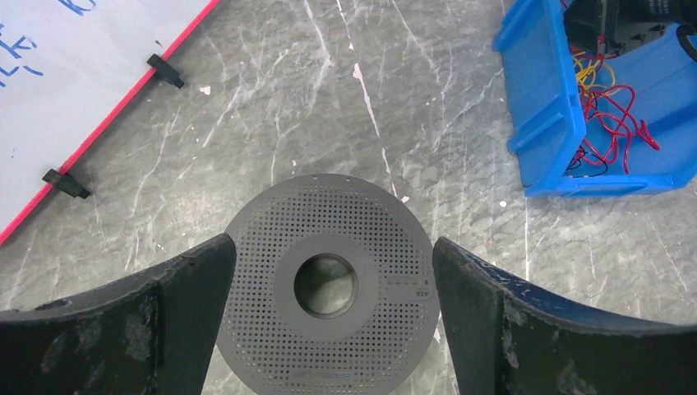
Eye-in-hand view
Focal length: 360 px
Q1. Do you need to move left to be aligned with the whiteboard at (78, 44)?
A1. yes

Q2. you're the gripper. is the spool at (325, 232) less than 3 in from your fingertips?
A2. no

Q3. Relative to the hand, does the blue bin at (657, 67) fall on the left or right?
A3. right

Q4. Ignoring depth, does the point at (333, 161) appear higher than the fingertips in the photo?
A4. yes

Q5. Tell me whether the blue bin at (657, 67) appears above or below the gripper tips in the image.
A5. above

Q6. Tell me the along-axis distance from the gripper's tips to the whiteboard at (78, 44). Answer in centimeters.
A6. 23.4 cm

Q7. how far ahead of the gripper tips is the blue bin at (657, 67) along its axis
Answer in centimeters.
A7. 26.9 cm

